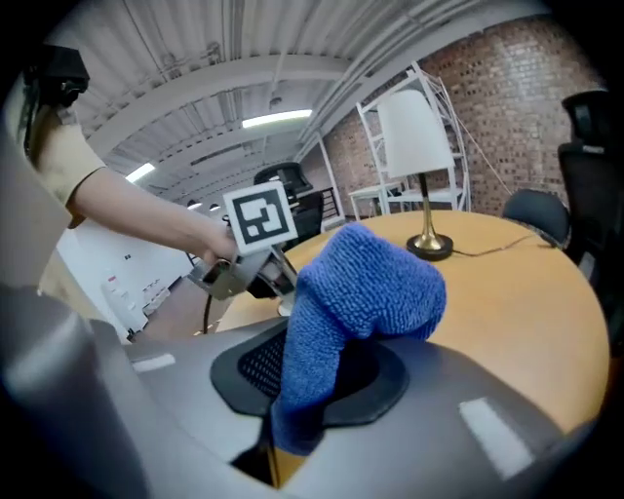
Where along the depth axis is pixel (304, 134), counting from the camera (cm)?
Approximately 341.2 centimeters.
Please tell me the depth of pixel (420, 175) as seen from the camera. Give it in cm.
Somewhere near 28.2 centimeters.
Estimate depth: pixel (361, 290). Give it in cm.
Approximately 6.3 centimeters.
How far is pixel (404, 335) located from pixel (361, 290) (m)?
About 0.035 meters, straight-line.
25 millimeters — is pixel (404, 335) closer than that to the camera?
no
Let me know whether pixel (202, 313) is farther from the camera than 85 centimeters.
yes
